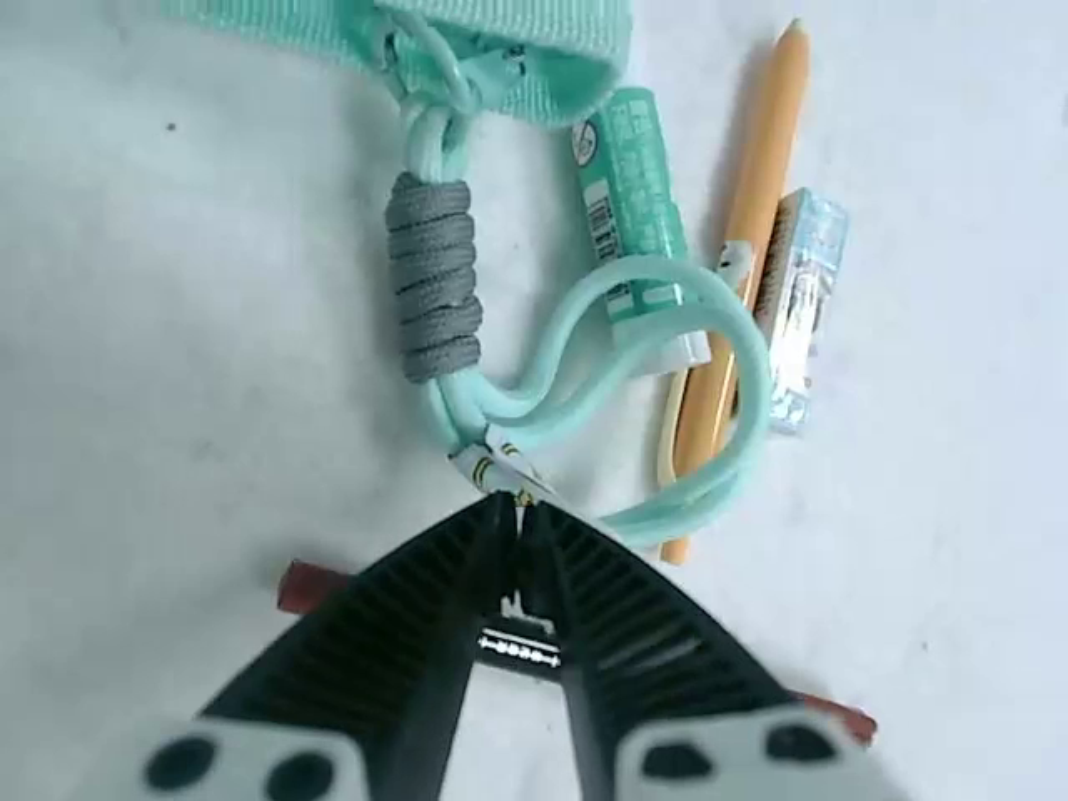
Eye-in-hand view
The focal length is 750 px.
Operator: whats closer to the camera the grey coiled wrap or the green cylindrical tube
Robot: The grey coiled wrap
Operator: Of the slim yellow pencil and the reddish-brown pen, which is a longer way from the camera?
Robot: The slim yellow pencil
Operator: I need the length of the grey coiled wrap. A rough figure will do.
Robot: 3 cm
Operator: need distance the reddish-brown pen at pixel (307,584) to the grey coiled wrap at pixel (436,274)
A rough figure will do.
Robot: 6 cm
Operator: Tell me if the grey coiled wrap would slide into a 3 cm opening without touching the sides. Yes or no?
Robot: Yes
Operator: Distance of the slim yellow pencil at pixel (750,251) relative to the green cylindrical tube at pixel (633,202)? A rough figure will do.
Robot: 4 cm
